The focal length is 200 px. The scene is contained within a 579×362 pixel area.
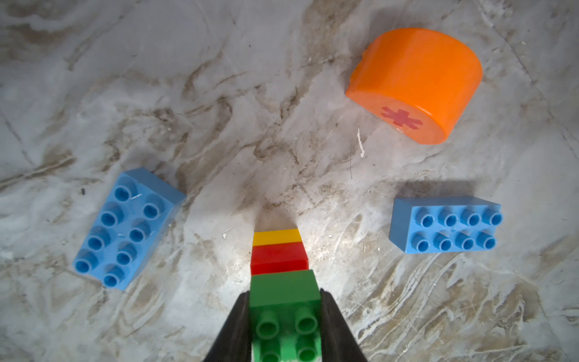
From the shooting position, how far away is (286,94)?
12.5 cm

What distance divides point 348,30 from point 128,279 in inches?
7.60

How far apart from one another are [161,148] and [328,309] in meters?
0.125

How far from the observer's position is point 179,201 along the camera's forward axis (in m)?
0.124

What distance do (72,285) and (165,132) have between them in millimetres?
122

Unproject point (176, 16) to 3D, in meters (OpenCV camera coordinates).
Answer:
(-0.060, -0.088, 0.111)

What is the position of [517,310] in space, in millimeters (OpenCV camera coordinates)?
(210, 104, 184)

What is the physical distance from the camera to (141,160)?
0.416 feet

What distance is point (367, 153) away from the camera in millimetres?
139

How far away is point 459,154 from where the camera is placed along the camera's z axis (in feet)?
0.476

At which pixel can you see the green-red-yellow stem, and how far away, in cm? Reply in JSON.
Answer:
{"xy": [277, 258], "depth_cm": 11.3}

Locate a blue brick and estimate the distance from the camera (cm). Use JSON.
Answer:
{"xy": [445, 223], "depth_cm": 12.9}

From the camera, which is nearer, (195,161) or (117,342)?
(195,161)

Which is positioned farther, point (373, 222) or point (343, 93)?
point (373, 222)

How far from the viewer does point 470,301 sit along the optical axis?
6.94 inches

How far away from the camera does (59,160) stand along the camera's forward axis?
12.2 cm

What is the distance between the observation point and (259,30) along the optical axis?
116 millimetres

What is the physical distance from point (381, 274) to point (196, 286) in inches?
5.60
